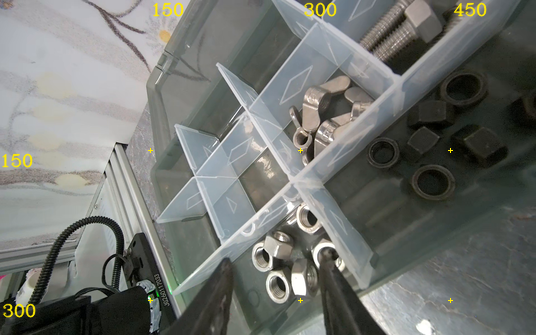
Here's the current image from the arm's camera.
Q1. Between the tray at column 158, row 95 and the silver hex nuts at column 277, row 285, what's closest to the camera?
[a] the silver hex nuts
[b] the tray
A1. a

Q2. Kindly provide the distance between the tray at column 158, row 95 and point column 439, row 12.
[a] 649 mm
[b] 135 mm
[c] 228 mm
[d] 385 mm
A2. d

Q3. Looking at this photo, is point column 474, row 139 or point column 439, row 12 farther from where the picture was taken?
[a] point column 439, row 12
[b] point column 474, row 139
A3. a

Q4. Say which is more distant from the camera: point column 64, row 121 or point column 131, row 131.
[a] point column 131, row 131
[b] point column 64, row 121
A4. a

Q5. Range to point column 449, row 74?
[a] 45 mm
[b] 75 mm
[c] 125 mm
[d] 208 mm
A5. c

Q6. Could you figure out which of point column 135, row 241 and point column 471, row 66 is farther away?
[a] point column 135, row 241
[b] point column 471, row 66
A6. a

